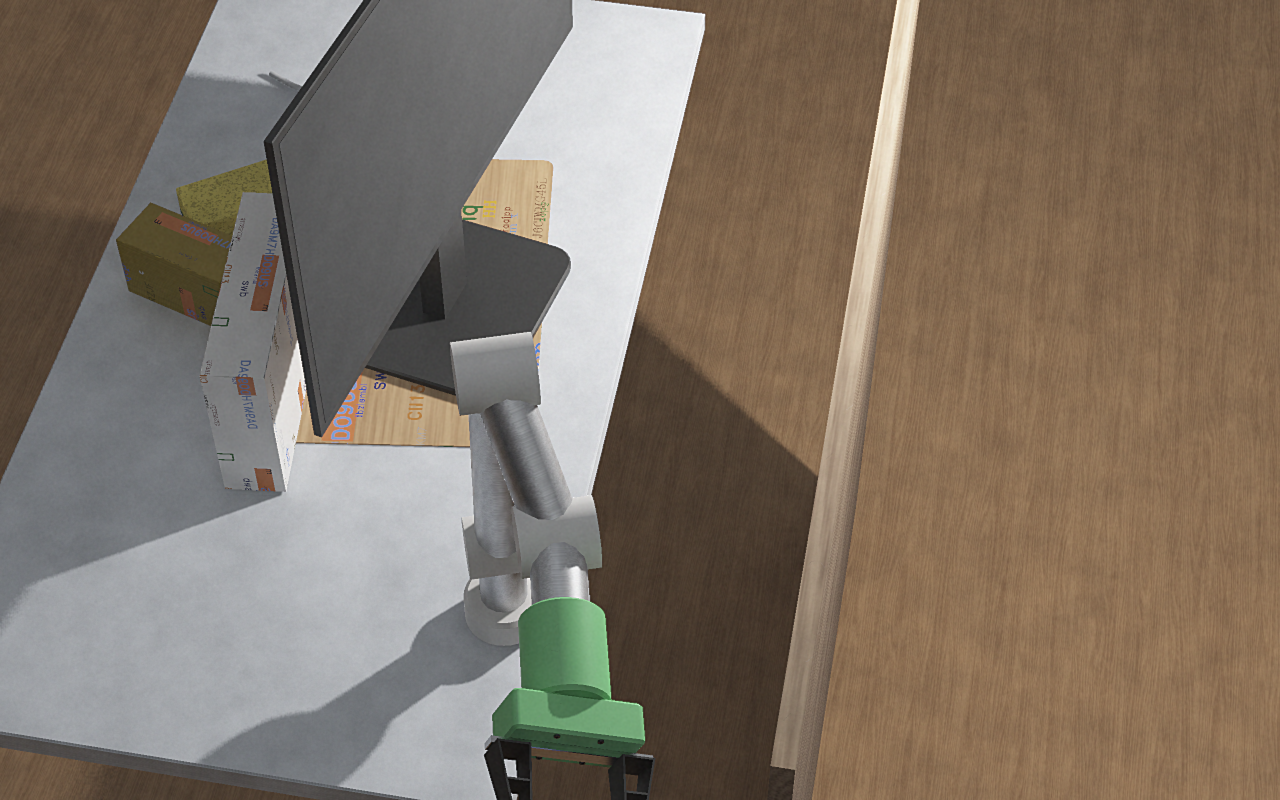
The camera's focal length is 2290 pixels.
(1) Estimate how far the box at column 254, row 357 lies from the spot at column 174, row 306 in the physical scene. Use a full sentence.
Solution: The segment joining the spot at column 174, row 306 and the box at column 254, row 357 has a length of 0.29m.
(2) depth check: the spot at column 174, row 306 beyond the spot at column 974, row 503? Yes or no?
Solution: no
(3) distance camera the box at column 254, row 357
Use a full sentence.
Solution: The depth of the box at column 254, row 357 is 2.09m.
(4) Tell me the distance from the camera to the monitor at column 405, row 189. Use a full sentence.
Solution: The depth of the monitor at column 405, row 189 is 2.09m.
